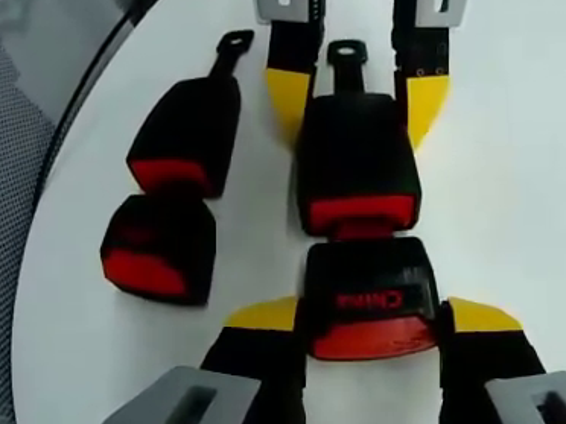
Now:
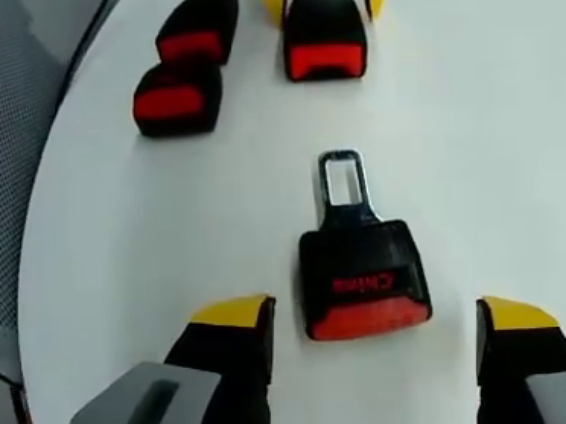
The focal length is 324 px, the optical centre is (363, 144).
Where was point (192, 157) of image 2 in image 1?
[183, 331]
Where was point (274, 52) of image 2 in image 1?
[287, 183]
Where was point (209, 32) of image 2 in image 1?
[193, 161]
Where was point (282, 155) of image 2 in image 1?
hidden
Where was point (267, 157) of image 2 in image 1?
hidden
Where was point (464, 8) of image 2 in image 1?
[529, 101]
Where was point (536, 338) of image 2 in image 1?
on the gripper
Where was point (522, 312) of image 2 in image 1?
on the gripper
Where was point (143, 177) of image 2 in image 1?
[129, 341]
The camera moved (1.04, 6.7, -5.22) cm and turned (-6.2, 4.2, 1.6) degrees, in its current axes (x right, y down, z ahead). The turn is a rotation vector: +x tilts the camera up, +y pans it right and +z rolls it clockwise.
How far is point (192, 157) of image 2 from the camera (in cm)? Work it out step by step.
Match in image 1: (183, 331)
Lens distortion: too large to triangulate
Depth: about 16.5 cm
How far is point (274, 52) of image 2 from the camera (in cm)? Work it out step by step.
Match in image 1: (287, 183)
Lens distortion: too large to triangulate
Depth: about 21.4 cm
